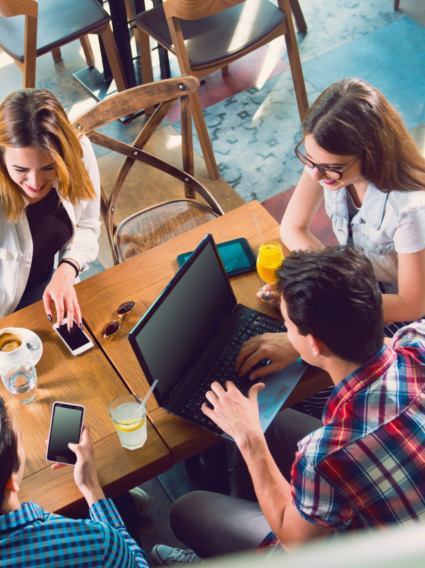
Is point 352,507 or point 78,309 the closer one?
point 352,507

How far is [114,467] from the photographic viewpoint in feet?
4.13

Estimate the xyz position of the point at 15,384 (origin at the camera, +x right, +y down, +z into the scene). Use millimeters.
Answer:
(-510, 262, 1373)

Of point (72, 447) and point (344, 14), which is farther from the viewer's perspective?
point (344, 14)

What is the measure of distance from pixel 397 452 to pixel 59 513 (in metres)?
0.75

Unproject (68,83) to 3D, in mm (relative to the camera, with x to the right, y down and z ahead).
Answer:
(-971, -1353, 3582)

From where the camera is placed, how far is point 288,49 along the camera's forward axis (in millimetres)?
3008

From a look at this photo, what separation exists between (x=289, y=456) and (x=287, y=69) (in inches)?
110

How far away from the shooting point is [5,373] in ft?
4.55

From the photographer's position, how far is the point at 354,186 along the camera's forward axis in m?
1.74

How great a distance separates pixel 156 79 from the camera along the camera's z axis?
11.7 ft

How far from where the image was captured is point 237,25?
2.83 metres

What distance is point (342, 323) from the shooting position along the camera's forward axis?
1.12 metres

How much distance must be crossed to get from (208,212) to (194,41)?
113cm

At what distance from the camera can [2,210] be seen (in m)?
1.64

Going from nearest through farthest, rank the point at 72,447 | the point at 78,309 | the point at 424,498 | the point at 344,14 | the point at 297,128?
the point at 424,498
the point at 72,447
the point at 78,309
the point at 297,128
the point at 344,14

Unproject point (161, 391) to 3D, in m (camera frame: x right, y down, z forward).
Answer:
(-0.13, 0.27, 1.32)

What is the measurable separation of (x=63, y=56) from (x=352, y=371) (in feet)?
11.4

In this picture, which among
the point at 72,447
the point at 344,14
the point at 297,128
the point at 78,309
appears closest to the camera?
the point at 72,447

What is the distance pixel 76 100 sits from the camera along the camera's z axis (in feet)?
11.4

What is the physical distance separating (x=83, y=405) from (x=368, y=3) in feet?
12.2

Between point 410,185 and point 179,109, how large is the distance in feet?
6.99

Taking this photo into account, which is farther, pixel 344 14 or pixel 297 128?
pixel 344 14
